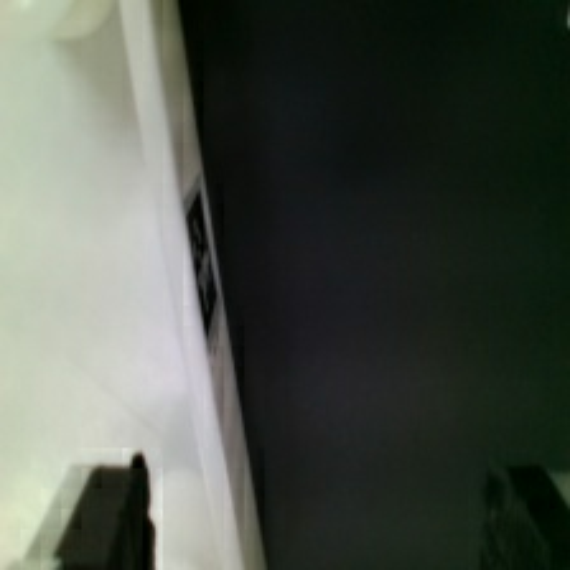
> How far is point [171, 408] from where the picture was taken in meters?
0.135 m
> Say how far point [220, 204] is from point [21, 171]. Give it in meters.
0.058 m
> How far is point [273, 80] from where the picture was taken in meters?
0.122 m
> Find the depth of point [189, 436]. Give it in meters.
0.138 m
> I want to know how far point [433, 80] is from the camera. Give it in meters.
0.124 m
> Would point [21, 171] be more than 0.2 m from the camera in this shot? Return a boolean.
false
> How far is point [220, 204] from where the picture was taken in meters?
0.129 m
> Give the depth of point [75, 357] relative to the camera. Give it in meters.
0.130 m
